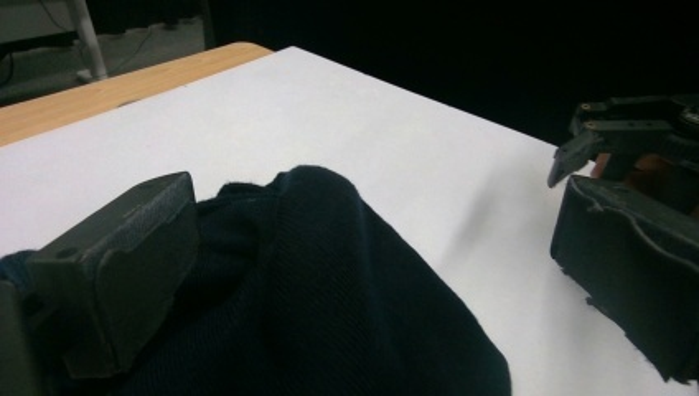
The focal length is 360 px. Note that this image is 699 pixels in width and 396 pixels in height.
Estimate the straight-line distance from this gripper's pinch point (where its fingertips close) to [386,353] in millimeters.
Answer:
48

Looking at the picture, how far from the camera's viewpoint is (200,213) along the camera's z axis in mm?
167

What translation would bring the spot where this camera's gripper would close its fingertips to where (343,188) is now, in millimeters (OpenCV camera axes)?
(-12, -6, 42)

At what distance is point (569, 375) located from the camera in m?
0.218

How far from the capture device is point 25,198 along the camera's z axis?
25.1cm

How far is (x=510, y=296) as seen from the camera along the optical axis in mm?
256

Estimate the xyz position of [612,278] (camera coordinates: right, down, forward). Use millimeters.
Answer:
(52, 16, 70)

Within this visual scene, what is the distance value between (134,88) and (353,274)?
1.370 feet

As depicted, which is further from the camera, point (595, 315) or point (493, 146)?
point (493, 146)

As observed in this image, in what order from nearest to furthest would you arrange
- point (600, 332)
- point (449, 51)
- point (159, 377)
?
1. point (159, 377)
2. point (600, 332)
3. point (449, 51)

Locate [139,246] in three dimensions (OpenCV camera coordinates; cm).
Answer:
(-4.0, 0.9, 6.8)

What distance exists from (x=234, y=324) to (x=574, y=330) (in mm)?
234

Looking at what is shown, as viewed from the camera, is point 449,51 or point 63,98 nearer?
point 63,98

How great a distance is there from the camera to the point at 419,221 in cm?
29.8

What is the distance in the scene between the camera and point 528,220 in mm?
316

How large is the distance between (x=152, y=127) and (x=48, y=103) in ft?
0.434

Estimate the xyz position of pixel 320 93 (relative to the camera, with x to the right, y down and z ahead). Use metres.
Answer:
(-0.035, -0.128, 0.436)

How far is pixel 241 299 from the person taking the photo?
11.8cm

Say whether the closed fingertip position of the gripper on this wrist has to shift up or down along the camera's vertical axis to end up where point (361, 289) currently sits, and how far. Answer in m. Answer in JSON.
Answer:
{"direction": "down", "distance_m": 0.028}

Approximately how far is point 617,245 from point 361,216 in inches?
3.67

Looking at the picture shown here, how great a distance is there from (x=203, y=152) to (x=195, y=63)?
0.236 metres

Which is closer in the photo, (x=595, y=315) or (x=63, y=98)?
(x=595, y=315)

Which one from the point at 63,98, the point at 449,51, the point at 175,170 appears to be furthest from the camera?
the point at 449,51

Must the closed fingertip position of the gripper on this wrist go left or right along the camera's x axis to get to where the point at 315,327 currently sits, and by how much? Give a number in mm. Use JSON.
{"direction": "left", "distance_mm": 20}

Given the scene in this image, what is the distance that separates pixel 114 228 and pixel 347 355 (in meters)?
0.072

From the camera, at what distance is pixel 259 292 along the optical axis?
11.7 cm

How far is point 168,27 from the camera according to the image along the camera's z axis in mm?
2176
